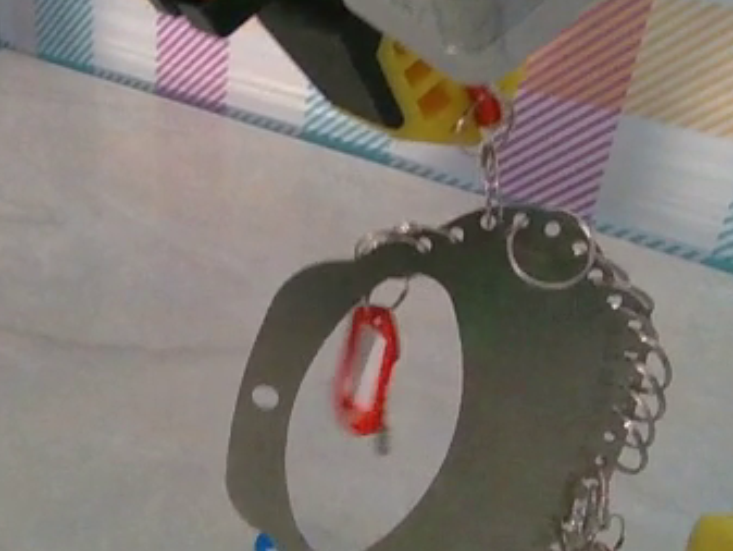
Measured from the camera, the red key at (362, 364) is 12 inches away.
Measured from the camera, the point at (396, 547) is 12 inches away.
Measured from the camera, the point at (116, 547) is 14 inches away.
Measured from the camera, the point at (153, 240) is 22 inches away.
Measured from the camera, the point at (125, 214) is 23 inches away.
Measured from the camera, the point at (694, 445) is 18 inches away.
